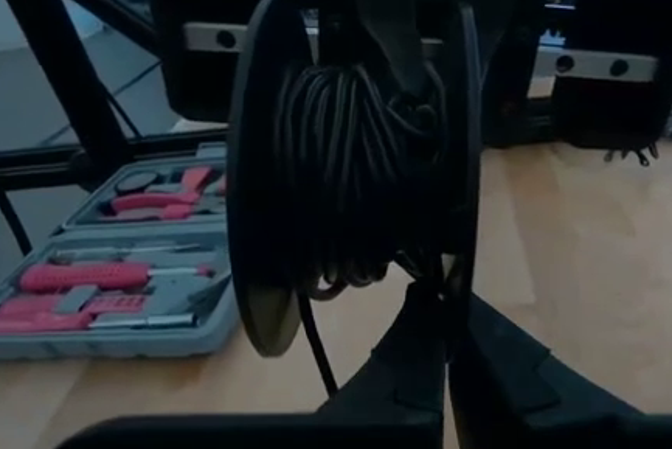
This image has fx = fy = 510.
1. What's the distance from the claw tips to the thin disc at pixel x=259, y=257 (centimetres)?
4.1 centimeters.
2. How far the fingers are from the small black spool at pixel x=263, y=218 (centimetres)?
4.3 centimeters.
